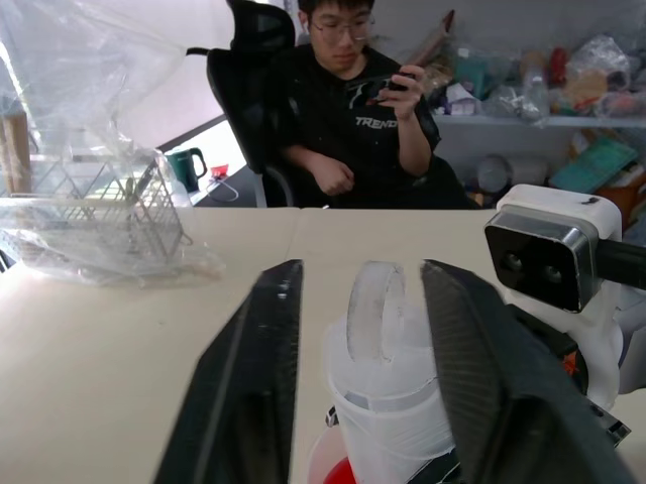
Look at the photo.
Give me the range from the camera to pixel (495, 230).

18.2 cm

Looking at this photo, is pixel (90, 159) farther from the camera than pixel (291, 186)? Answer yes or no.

No

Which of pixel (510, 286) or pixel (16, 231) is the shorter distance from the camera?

Pixel (510, 286)

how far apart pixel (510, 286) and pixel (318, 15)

94.9 cm

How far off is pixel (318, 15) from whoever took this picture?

94.9 cm

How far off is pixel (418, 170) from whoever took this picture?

108.6 cm

